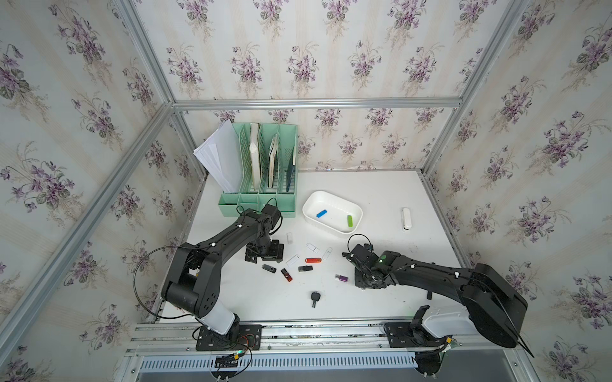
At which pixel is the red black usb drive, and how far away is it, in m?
(285, 273), 0.877 m
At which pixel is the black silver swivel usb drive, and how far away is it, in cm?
(272, 269), 88.7 cm
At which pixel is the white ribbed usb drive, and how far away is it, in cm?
(312, 248), 94.7 cm
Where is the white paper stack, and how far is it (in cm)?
(222, 153), 97.7 cm
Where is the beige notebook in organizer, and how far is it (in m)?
(272, 149), 1.023 m
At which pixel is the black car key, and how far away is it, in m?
(315, 295), 0.801 m
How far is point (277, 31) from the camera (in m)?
0.801
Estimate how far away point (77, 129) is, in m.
0.600
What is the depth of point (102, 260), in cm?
65.6
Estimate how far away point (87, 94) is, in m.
0.613
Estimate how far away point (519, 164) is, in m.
0.756
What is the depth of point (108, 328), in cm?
67.1
